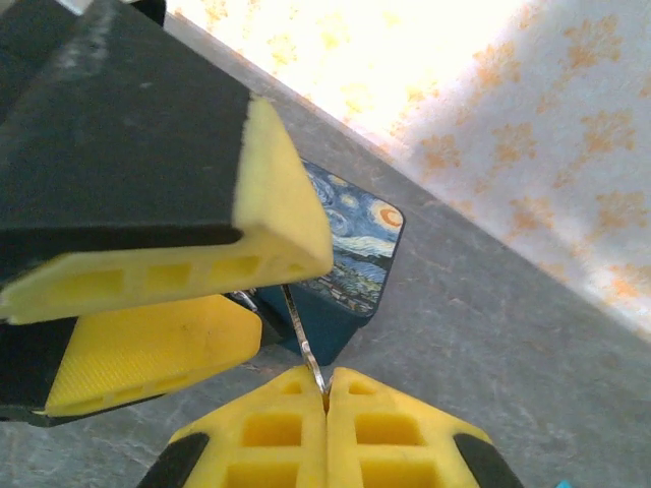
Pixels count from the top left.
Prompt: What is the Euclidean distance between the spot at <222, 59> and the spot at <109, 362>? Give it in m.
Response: 0.578 meters

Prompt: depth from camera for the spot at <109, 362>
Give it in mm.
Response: 113 millimeters

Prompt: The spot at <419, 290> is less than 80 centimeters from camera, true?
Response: yes

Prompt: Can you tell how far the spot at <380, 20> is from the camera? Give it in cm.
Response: 50.7 centimeters

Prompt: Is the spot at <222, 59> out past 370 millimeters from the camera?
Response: yes

